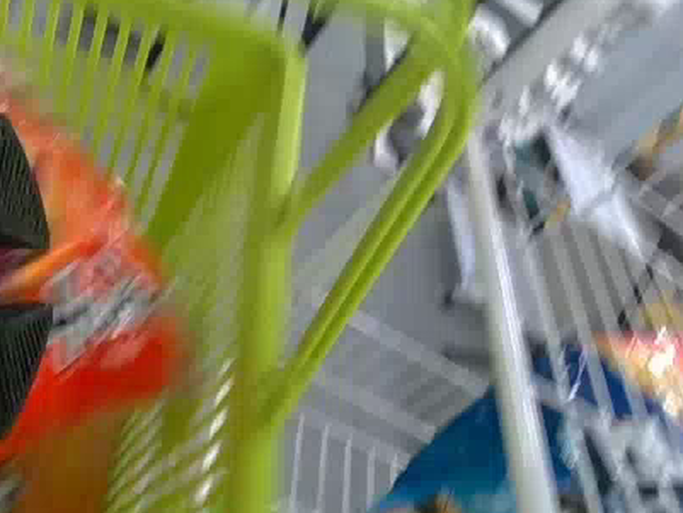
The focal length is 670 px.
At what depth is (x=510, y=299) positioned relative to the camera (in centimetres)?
27.6

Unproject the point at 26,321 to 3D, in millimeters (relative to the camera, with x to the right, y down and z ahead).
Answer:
(-73, 15, 150)

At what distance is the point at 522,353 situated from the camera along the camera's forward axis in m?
0.253

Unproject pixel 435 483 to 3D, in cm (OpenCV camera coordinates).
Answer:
(5.7, 14.1, 42.0)

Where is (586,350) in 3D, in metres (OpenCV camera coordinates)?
(0.143, 0.055, 0.406)

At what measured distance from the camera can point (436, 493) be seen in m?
0.413

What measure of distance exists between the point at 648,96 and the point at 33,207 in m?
2.477

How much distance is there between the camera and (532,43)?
356 mm

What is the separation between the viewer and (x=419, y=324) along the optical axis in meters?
1.975

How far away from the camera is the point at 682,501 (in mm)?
343

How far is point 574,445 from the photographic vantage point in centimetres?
37.1

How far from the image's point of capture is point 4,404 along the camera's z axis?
0.141 meters

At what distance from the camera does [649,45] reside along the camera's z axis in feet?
7.553
